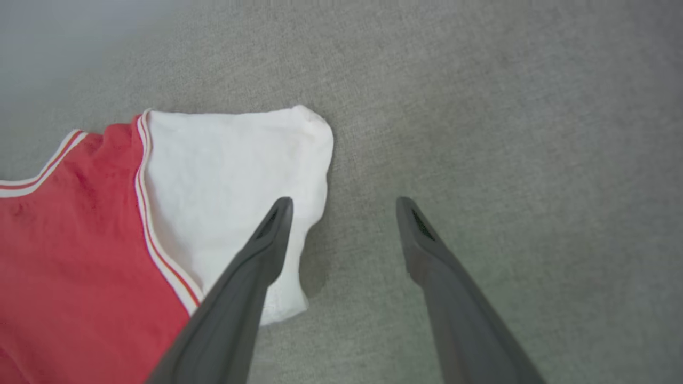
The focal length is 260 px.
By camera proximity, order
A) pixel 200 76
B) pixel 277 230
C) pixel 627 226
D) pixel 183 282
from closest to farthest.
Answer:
1. pixel 277 230
2. pixel 627 226
3. pixel 183 282
4. pixel 200 76

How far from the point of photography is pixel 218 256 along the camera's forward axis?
15.6 centimetres

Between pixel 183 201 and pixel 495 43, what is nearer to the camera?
pixel 495 43

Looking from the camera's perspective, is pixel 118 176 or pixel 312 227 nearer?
pixel 312 227

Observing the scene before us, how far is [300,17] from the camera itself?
0.566 ft

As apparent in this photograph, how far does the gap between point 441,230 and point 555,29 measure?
12.8 cm

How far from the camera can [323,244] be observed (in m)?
0.147

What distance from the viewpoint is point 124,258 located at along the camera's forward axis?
173mm

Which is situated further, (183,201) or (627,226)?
(183,201)

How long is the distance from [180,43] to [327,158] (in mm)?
159

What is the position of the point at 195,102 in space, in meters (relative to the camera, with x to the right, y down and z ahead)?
(-0.102, -0.061, 0.180)

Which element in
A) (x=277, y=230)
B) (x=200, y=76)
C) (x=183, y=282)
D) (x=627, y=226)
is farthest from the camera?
(x=200, y=76)

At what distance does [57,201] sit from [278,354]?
0.689 feet

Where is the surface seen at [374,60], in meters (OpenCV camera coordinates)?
(0.020, -0.077, 0.155)

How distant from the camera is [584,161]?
0.129 metres

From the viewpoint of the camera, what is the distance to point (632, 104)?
0.128 meters

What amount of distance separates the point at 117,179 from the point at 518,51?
0.272 meters

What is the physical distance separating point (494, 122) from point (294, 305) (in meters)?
0.146

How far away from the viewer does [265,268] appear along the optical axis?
0.078m

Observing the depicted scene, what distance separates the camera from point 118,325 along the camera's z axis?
17.0 centimetres

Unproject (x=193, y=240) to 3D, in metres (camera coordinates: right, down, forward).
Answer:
(-0.092, 0.032, 0.162)

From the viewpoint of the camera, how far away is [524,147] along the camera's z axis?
0.134m
